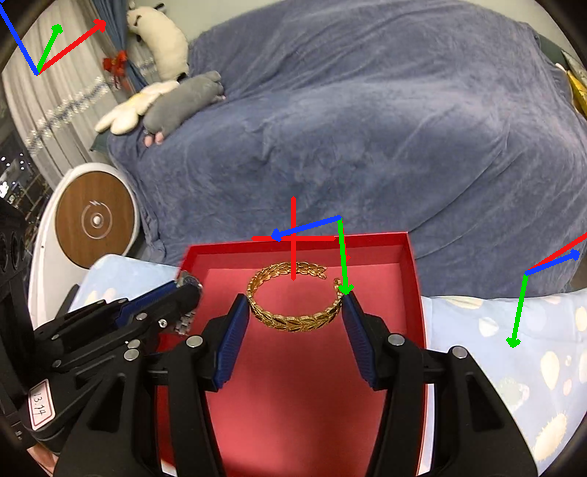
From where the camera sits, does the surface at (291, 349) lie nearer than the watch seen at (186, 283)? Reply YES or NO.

NO

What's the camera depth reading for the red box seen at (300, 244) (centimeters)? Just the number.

21.9

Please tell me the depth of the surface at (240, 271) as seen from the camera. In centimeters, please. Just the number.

26.7

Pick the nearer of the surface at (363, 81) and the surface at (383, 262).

surface at (383, 262)

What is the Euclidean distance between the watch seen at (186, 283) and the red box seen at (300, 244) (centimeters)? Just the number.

11.4

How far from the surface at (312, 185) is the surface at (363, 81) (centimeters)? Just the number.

43.4

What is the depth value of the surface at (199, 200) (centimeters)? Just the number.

82.1

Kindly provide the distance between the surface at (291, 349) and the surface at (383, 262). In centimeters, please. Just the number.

12.7

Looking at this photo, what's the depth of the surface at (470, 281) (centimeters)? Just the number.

50.6

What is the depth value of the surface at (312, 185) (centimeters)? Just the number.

62.7

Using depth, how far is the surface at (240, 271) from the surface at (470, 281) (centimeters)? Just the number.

63.7

